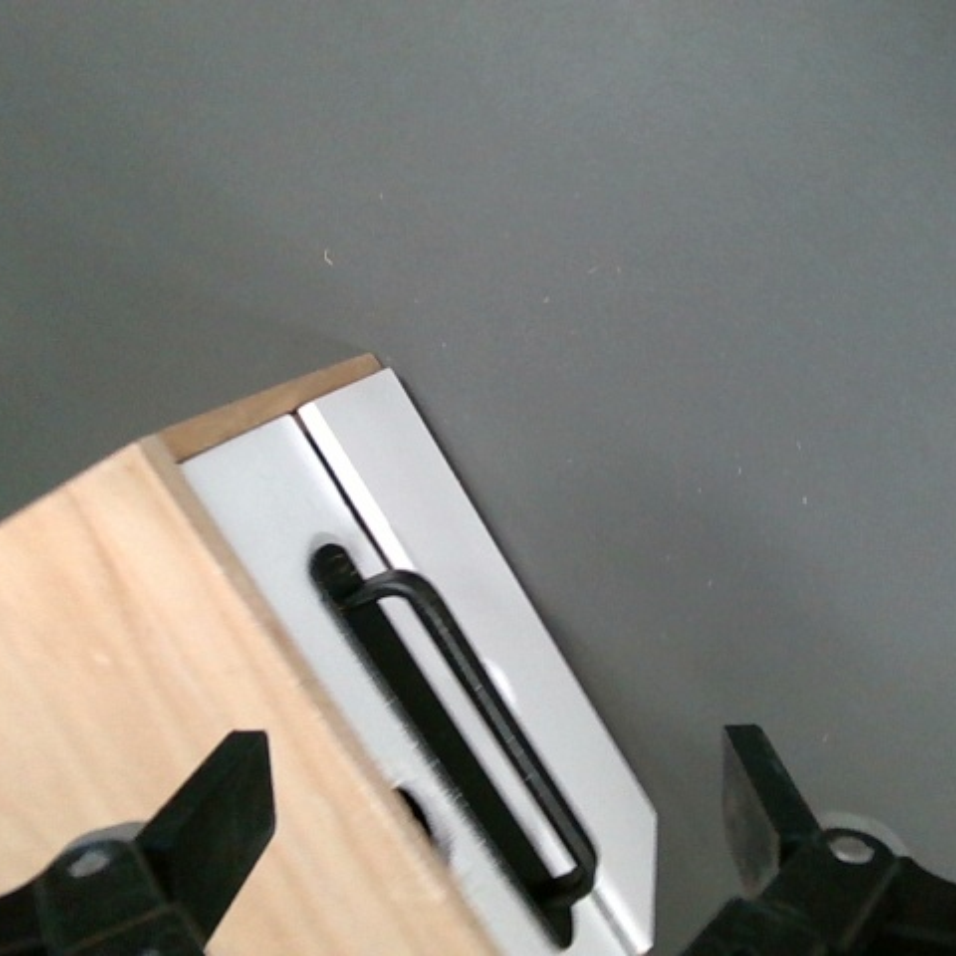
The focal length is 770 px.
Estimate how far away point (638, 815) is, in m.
0.461
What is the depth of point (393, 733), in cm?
29.5
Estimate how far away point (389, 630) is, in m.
0.307
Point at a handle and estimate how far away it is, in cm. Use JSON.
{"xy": [552, 895], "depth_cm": 33.0}
